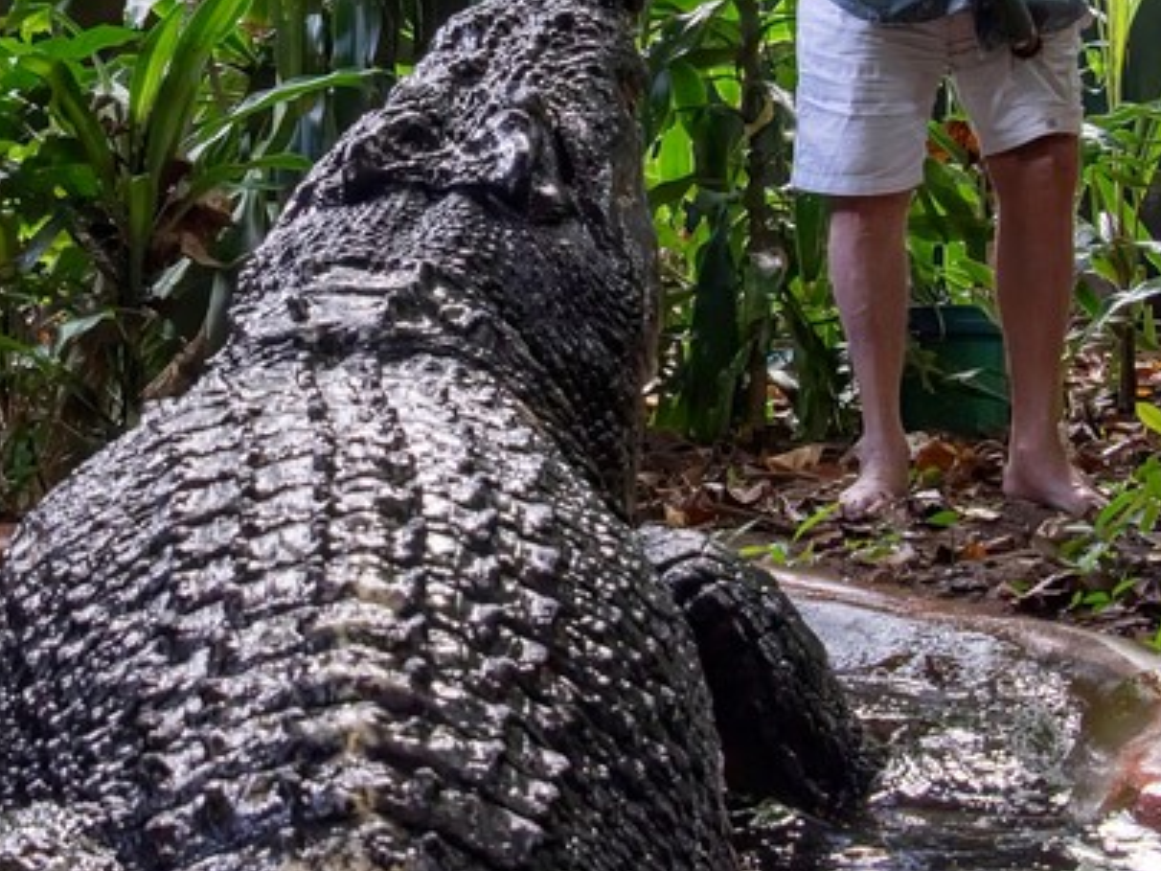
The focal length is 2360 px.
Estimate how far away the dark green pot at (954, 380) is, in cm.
523.0
